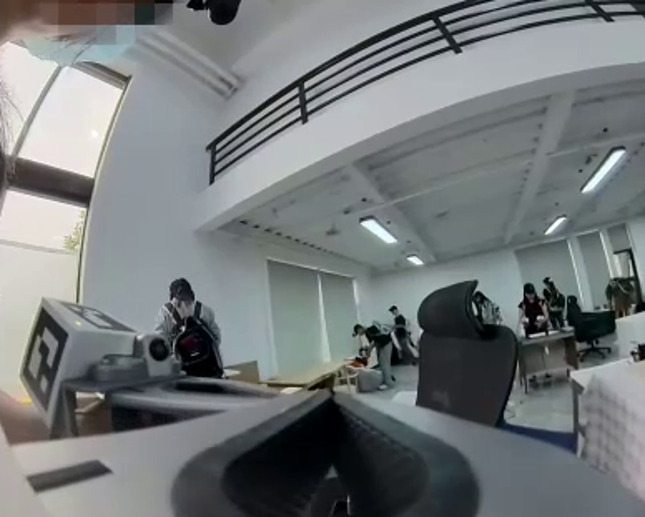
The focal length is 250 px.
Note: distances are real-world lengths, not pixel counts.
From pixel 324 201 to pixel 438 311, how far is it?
2527mm

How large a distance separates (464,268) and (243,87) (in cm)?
491.2

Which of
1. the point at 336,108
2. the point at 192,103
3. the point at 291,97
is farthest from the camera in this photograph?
the point at 192,103

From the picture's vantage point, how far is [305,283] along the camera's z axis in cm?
449.9

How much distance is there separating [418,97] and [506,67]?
2.133ft

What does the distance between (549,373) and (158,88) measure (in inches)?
250.46

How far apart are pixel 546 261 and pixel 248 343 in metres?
5.40

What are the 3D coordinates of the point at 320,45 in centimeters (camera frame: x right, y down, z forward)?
(-7.7, -253.6, 251.4)

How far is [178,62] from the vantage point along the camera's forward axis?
284.3cm

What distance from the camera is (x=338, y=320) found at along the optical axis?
16.525 ft

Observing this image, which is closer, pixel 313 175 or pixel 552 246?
pixel 313 175

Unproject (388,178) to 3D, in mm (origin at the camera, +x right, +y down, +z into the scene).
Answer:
(727, -906, 2705)

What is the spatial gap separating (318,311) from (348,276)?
1.19 m

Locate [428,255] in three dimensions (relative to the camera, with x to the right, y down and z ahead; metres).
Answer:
(2.058, -0.078, 4.645)

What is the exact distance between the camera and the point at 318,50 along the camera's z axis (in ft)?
8.22

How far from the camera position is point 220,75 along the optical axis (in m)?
3.19

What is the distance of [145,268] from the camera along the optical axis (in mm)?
2329

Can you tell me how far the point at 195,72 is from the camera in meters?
3.07

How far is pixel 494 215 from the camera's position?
3573 mm

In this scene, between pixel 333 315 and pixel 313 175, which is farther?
pixel 333 315

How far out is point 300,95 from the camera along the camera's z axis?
7.888 ft

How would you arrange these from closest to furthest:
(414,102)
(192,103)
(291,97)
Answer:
1. (414,102)
2. (291,97)
3. (192,103)

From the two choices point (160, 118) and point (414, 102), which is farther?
point (160, 118)
